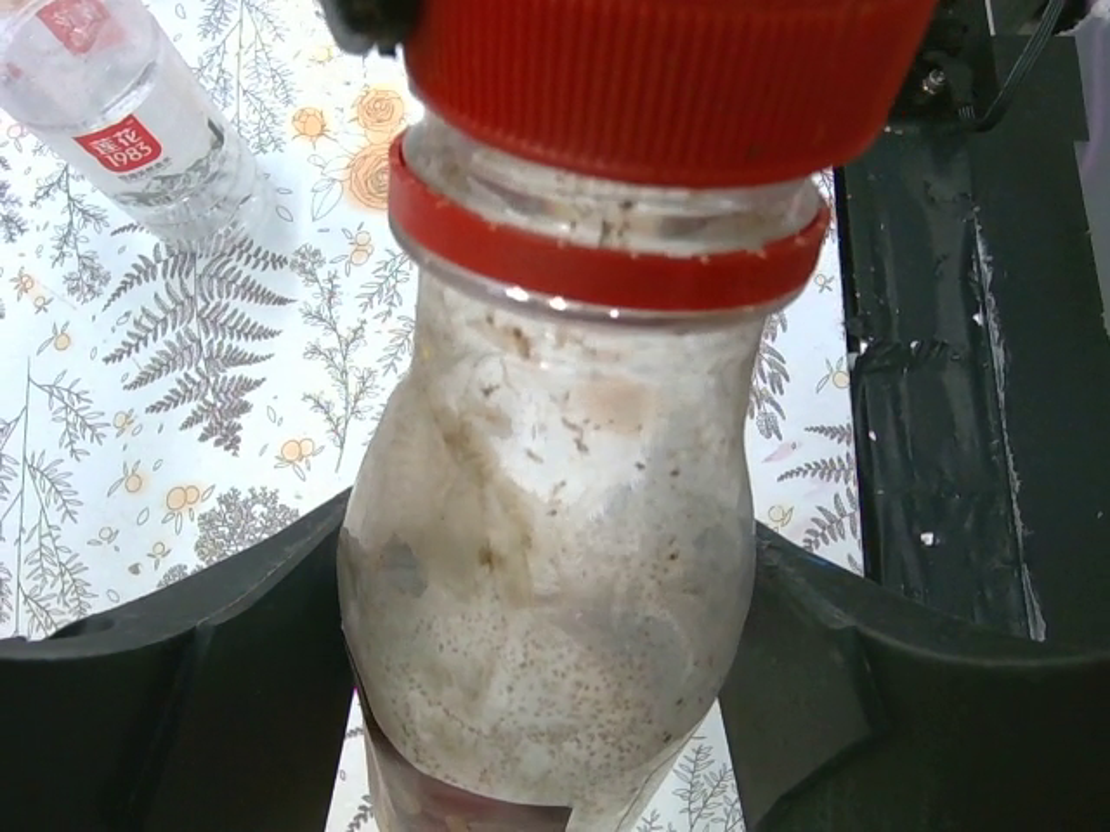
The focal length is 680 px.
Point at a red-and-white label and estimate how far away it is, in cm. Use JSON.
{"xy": [125, 146], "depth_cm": 26.4}
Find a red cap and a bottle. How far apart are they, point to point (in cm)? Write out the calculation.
Red cap: at (696, 94), depth ~ 5.0 cm
Bottle: at (94, 78), depth ~ 23.6 cm
Gap across the image ~ 19.4 cm
Depth gap = 23.6 - 5.0 = 18.6 cm
Total distance = sqrt(gap across the image**2 + depth gap**2) = sqrt(19.4**2 + 18.6**2) = 26.9 cm
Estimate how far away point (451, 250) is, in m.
0.062
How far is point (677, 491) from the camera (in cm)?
7.5
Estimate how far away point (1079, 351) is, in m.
0.324
